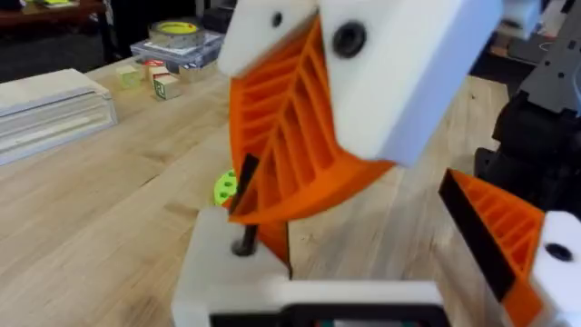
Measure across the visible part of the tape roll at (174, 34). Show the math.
True size ≈ 10.8 cm
Opposite edges: (150, 34), (204, 34)
Size in the image = 204 - 150 = 54 px
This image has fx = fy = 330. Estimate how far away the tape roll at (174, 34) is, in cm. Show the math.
Depth = focal length · true size / size in the image = 330 · 10.8 / 54 = 66.0 cm
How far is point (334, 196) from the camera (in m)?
0.12
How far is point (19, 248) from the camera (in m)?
0.32
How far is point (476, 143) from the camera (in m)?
0.57
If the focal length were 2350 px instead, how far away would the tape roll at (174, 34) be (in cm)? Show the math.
Depth = focal length · true size / size in the image = 2350 · 10.8 / 54 = 470.0 cm
